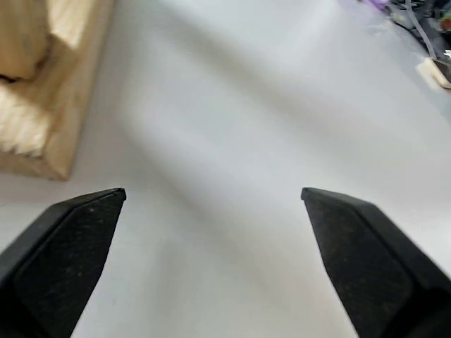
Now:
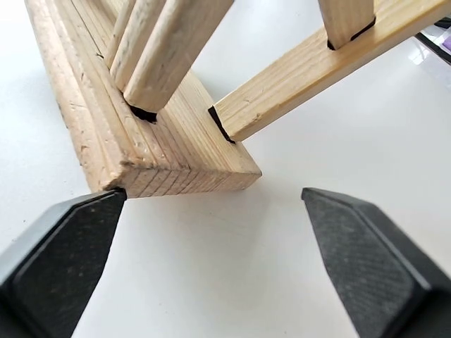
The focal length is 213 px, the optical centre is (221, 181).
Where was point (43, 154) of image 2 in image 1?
out of view
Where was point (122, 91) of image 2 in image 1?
out of view
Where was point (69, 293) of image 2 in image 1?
on the gripper
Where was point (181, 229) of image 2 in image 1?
out of view
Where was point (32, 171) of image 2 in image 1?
out of view
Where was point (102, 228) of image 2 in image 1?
on the gripper
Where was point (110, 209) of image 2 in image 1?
on the gripper
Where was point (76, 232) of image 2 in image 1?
on the gripper
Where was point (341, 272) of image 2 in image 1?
on the gripper
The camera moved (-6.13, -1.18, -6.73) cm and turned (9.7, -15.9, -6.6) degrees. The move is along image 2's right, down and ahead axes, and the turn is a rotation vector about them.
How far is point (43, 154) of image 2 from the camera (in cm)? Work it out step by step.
In image 1: out of view, so can't triangulate
Depth: about 16.5 cm
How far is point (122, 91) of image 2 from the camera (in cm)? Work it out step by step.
In image 1: out of view, so can't triangulate
Depth: about 9.7 cm
